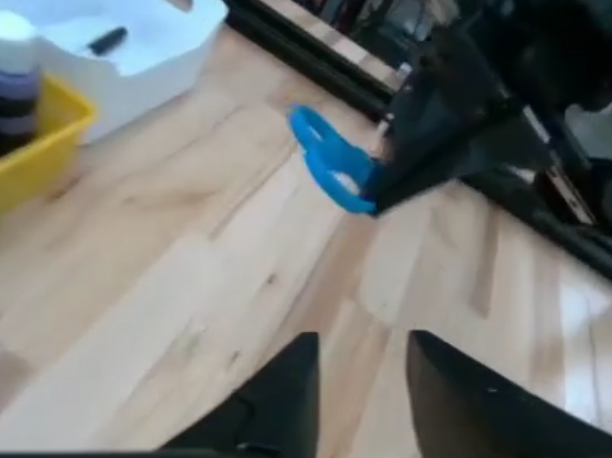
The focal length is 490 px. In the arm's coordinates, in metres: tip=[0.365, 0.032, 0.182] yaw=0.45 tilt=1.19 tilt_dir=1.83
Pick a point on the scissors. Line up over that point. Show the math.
Scissors: pixel (330, 156)
Where the gripper would land: below the image
Gap right in the image ≈ 0.002 m
Gap up in the image ≈ 0.119 m
Image right, in the arm's axes = (cos(yaw), sin(yaw)) = (cos(0.45), sin(0.45)) = (0.900, 0.435)
Image up, in the arm's axes = (-sin(yaw), cos(yaw)) = (-0.435, 0.900)
Move = gap right × image right + gap up × image up = 0.002 × (0.900, 0.435) + 0.119 × (-0.435, 0.900) = (-0.050, 0.108) m
Target = tip + move = (0.365, 0.032) + (-0.050, 0.108) = (0.315, 0.140) m
Length of the move = √((-0.050)² + 0.108²) = 0.119 m
Lined up already (within 0.02 m)? 0.119 ≥ 0.02, so no
